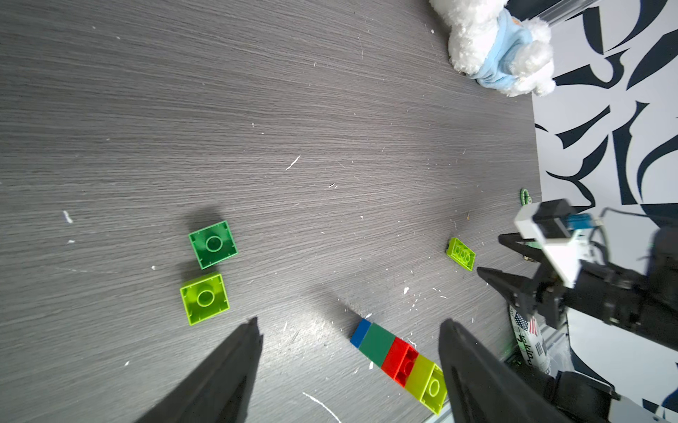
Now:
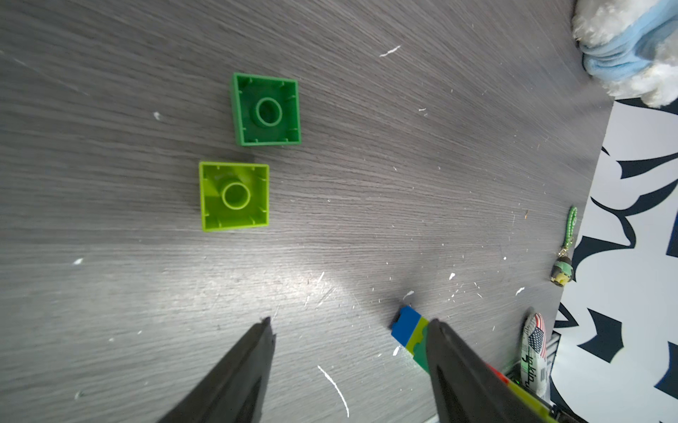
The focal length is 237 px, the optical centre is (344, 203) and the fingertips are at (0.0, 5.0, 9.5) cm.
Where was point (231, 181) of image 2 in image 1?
[201, 290]
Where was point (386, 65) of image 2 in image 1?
[293, 172]
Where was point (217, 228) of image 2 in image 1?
[198, 320]
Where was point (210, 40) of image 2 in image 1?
[174, 214]
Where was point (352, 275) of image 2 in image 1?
[310, 317]
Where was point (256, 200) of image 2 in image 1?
[218, 296]
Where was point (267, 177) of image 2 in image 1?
[222, 280]
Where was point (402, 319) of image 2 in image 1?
[367, 338]
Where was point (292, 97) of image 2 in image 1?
[226, 229]
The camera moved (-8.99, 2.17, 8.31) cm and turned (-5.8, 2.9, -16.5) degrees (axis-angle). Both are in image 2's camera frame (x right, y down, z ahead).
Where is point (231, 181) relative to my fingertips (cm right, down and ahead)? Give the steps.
Match in image 1: (201, 290)
Lens distortion: small
Without the rotation = (201, 290) rotated by (5.8, -2.9, 16.5) degrees = (172, 221)
Disparity in x = 172 - 231 = -59 px
Pixels from centre = 172 - 344 = -172 px
Depth = (focal length * move right - pixels from centre * move ahead) / disparity = (237 * (-8.99) - (-172) * 8.31) / (-59) = (-2130.63 - (-1429.32)) / (-59) = -701.31 / (-59) = 11.9 cm
Right of the camera = (x - centre x) * depth / focal length = (231 - 344) * 11.9 / 237 = -5.7 cm
Down from the camera = (y - centre y) * depth / focal length = (181 - 203) * 11.9 / 237 = -1.1 cm
Offset = (right, down, depth) - fingertips = (-5.7, -1.1, 11.9) - (0.0, 5.0, 9.5) = (-5.7, -6.1, 2.4) cm
Between the fingers? no
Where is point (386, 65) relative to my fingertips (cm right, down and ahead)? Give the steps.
Match in image 1: (293, 172)
Lens distortion: small
Without the rotation = (293, 172) rotated by (5.8, -2.9, 16.5) degrees = (294, 131)
Disparity in x = 294 - 386 = -92 px
Pixels from centre = 294 - 344 = -50 px
Depth = (focal length * move right - pixels from centre * move ahead) / disparity = (237 * (-8.99) - (-50) * 8.31) / (-92) = (-2130.63 - (-415.5)) / (-92) = -1715.13 / (-92) = 18.6 cm
Right of the camera ≈ 3.3 cm
Down from the camera ≈ -10.2 cm
Offset = (right, down, depth) - fingertips = (3.3, -10.2, 18.6) - (0.0, 5.0, 9.5) = (3.3, -15.2, 9.1) cm
Between the fingers? no
